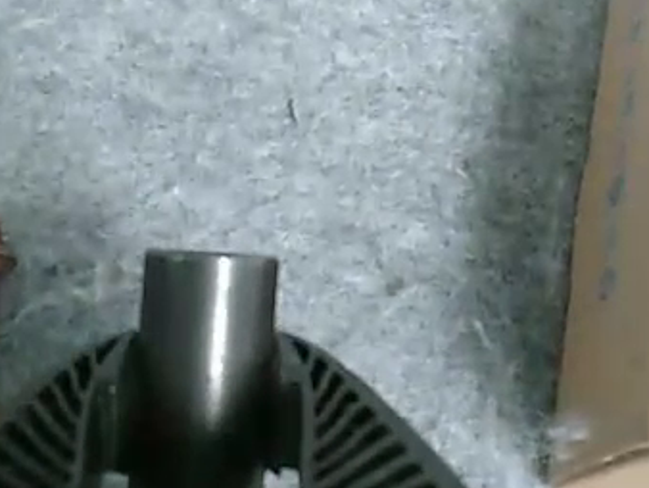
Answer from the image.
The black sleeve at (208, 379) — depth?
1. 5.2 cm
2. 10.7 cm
2. 10.7 cm
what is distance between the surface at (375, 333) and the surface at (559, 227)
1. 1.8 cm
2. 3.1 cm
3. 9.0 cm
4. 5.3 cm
4. 5.3 cm
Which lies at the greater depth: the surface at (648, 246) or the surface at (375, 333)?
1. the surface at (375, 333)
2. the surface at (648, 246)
1. the surface at (375, 333)
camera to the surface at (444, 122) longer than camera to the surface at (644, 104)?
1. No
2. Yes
2. Yes
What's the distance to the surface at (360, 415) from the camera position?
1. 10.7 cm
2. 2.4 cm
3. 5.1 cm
1. 10.7 cm
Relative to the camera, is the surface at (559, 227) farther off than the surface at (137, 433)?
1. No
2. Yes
2. Yes
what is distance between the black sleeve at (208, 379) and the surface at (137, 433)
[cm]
1.2 cm
